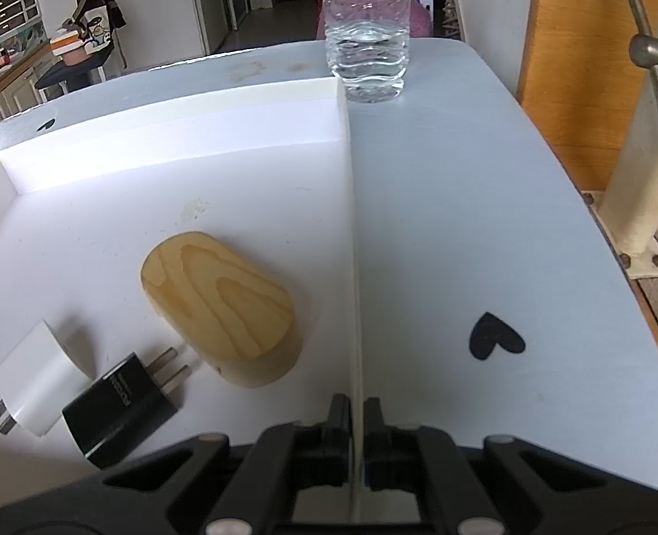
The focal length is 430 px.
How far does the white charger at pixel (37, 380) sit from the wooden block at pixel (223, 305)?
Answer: 97 mm.
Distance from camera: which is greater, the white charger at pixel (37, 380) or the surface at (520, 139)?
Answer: The surface at (520, 139).
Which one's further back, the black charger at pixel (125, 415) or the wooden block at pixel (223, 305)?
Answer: The wooden block.
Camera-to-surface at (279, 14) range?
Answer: 3296 mm.
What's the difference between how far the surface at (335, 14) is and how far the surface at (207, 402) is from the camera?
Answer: 122 mm.
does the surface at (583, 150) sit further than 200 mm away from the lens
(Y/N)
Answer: Y.
